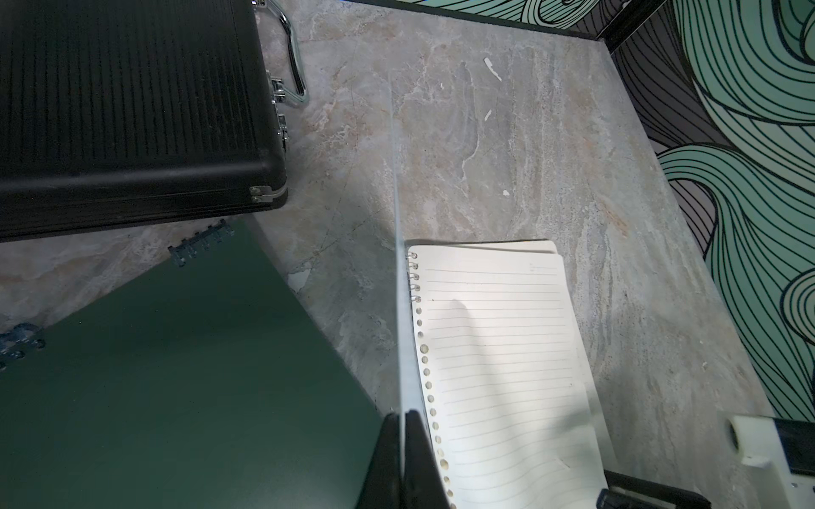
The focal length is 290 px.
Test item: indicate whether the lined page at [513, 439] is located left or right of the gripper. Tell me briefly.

The lined page at [513, 439]? right.

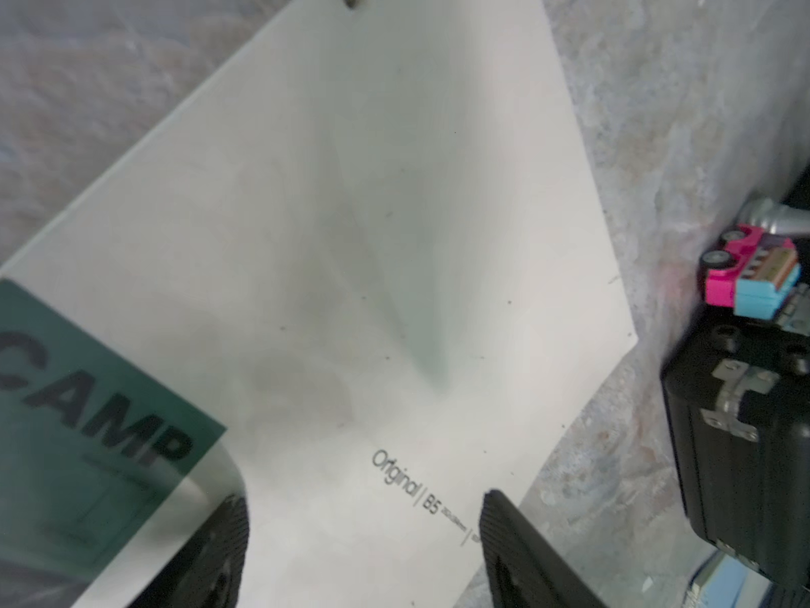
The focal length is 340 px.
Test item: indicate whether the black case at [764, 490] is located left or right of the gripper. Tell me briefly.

The black case at [764, 490]? right.

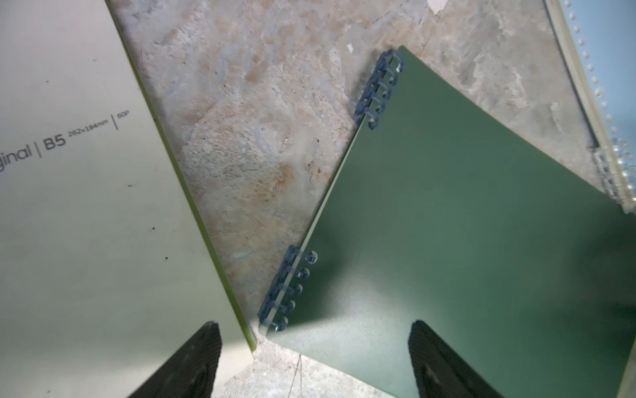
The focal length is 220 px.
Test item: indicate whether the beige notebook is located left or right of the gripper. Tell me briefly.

The beige notebook? left.

